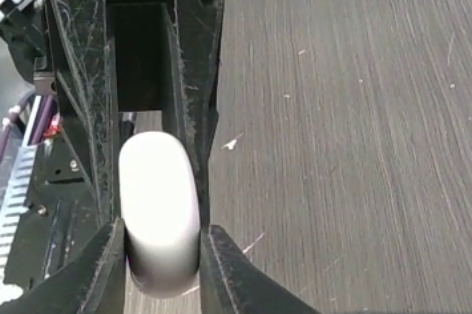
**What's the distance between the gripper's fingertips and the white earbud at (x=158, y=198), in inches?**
The gap is 0.6 in.

